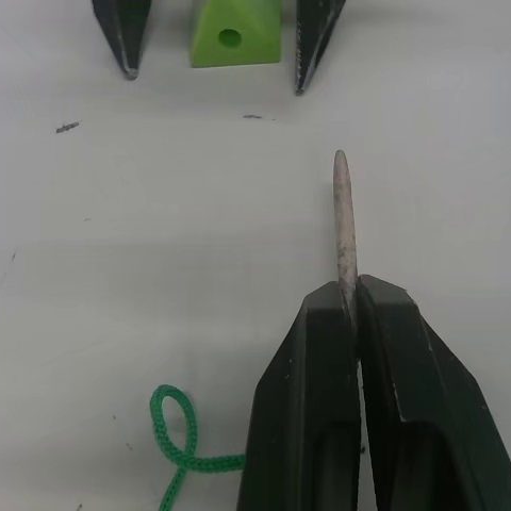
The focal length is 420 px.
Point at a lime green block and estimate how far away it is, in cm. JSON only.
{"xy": [235, 32], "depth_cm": 13.5}
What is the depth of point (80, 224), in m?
0.118
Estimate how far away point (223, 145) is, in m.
0.127
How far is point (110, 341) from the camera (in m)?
0.105
